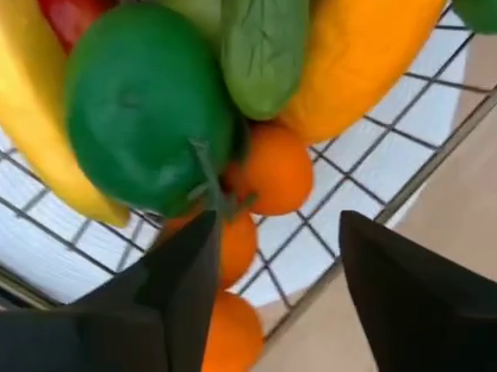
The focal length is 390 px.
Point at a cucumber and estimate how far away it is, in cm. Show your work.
Position in the image: (267, 25)
Opposite edges: (221, 31), (306, 31)
Apparent size = 306 - 221 = 85 px
Physical size ≈ 3.1 cm
Depth = focal length · physical size / apparent size = 390 · 3.1 / 85 = 14.2 cm
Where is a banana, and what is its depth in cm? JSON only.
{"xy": [0, 74], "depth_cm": 14.5}
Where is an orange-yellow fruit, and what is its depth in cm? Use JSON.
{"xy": [365, 39], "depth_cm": 14.6}
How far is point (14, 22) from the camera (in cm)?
14.2
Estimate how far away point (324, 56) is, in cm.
15.3
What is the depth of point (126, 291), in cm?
6.2
